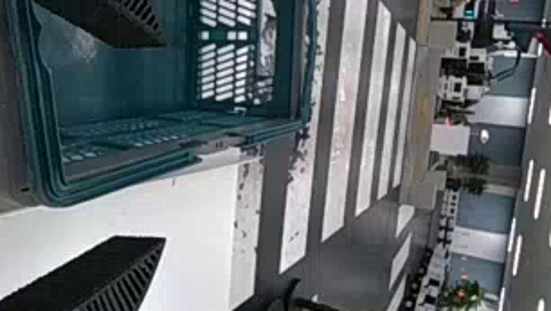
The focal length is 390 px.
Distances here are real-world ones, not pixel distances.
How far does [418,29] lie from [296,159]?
14.077ft

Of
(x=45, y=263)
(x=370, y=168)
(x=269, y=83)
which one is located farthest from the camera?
(x=370, y=168)

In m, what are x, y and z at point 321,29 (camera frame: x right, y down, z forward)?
(0.319, -0.869, 2.645)

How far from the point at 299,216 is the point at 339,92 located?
1069 mm

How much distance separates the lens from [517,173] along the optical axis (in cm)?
1312.2

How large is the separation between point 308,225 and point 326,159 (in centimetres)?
54.4

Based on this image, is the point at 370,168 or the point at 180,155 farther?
the point at 370,168

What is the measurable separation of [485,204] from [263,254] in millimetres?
13879

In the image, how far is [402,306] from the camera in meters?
8.701

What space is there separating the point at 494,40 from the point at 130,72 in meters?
10.751

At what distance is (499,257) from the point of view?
1361.1 centimetres

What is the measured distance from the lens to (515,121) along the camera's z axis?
12985 mm

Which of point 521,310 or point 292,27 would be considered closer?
point 292,27

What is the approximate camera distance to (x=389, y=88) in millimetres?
4701

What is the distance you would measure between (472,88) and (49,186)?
10003mm

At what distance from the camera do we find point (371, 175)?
176.97 inches

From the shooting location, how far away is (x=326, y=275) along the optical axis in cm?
353.4

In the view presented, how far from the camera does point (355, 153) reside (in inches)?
149.16

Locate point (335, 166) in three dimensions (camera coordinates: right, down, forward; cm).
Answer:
(52.3, 9.2, 333.4)

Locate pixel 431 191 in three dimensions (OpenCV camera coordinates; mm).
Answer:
(2627, 609, 6422)

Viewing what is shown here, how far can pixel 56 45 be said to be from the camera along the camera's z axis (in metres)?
0.345

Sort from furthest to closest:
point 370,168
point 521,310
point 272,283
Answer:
point 521,310
point 370,168
point 272,283
